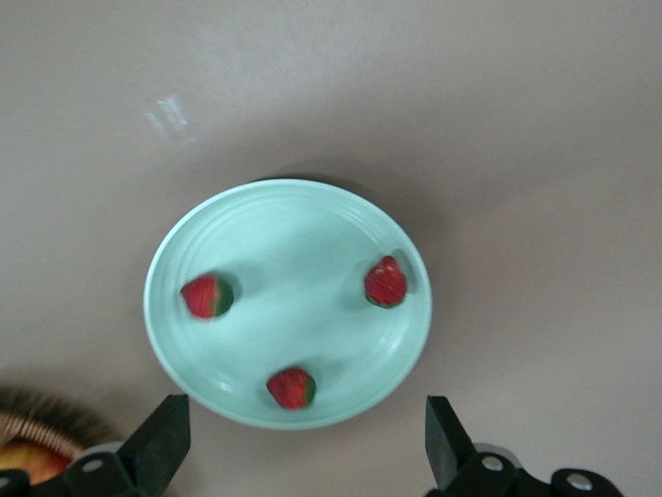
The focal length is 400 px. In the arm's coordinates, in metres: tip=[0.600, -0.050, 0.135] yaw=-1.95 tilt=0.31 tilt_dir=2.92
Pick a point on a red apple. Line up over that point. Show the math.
Red apple: at (26, 458)
Going straight down, the gripper lands at: (309, 266)
Error right in the picture ≈ -0.218 m
Error up in the picture ≈ -0.133 m
Picture right, in the arm's axes = (cos(yaw), sin(yaw)) = (cos(-1.95), sin(-1.95)) = (-0.370, -0.929)
Picture up, in the arm's axes = (-sin(yaw), cos(yaw)) = (0.929, -0.370)
Move = error right × picture right + error up × picture up = -0.218 × (-0.370, -0.929) + (-0.133) × (0.929, -0.370) = (-0.043, 0.252) m
New position = tip + move = (0.600, -0.050) + (-0.043, 0.252) = (0.557, 0.202) m
Length of the move = √((-0.043)² + 0.252²) = 0.256 m
Lined up to begin with (within 0.02 m)? 0.256 ≥ 0.02, so no
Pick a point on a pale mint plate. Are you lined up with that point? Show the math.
Pale mint plate: at (295, 232)
Going straight down, the gripper lands at: (309, 266)
Error right in the picture ≈ -0.009 m
Error up in the picture ≈ 0.025 m
Picture right, in the arm's axes = (cos(yaw), sin(yaw)) = (cos(-1.95), sin(-1.95)) = (-0.370, -0.929)
Picture up, in the arm's axes = (-sin(yaw), cos(yaw)) = (0.929, -0.370)
Move = error right × picture right + error up × picture up = -0.009 × (-0.370, -0.929) + 0.025 × (0.929, -0.370) = (0.027, -0.001) m
New position = tip + move = (0.600, -0.050) + (0.027, -0.001) = (0.627, -0.051) m
Length of the move = √(0.027² + (-0.001)²) = 0.027 m
Lined up (within 0.02 m)? 0.027 ≥ 0.02, so no
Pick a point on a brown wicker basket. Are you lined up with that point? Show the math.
Brown wicker basket: at (36, 426)
Going straight down, the gripper lands at: (309, 266)
Error right in the picture ≈ -0.205 m
Error up in the picture ≈ -0.107 m
Picture right, in the arm's axes = (cos(yaw), sin(yaw)) = (cos(-1.95), sin(-1.95)) = (-0.370, -0.929)
Picture up, in the arm's axes = (-sin(yaw), cos(yaw)) = (0.929, -0.370)
Move = error right × picture right + error up × picture up = -0.205 × (-0.370, -0.929) + (-0.107) × (0.929, -0.370) = (-0.024, 0.230) m
New position = tip + move = (0.600, -0.050) + (-0.024, 0.230) = (0.576, 0.180) m
Length of the move = √((-0.024)² + 0.230²) = 0.231 m
Lined up (within 0.02 m)? 0.231 ≥ 0.02, so no
